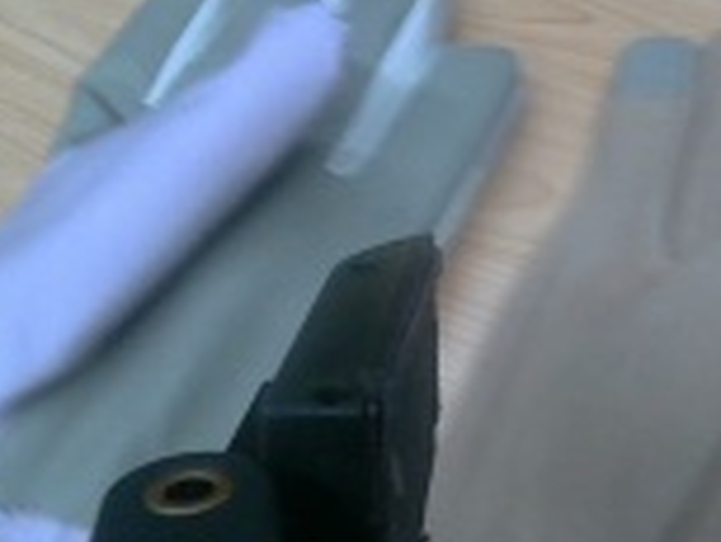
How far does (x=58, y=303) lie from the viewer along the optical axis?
0.732ft

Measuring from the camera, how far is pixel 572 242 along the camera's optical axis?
24.3 centimetres

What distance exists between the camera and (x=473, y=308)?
0.808 ft

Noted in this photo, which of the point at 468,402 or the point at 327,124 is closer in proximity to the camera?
the point at 468,402

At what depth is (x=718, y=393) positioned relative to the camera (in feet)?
0.656

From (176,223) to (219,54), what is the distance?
2.60 inches

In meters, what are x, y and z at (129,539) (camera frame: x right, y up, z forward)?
(-0.014, -0.017, 0.068)

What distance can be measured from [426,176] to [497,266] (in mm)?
28

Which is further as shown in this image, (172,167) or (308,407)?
(172,167)

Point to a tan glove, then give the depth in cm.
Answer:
(676,256), 22.3 cm

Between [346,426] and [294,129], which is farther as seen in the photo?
[294,129]

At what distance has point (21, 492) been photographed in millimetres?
215

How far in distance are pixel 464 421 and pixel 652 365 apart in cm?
4.6

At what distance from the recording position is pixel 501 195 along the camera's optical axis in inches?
10.38

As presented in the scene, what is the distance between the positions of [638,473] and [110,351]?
11.6 cm

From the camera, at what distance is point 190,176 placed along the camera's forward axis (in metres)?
0.226

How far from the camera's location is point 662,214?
0.230 m

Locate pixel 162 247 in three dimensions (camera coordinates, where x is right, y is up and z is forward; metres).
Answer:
(-0.041, 0.005, 0.226)
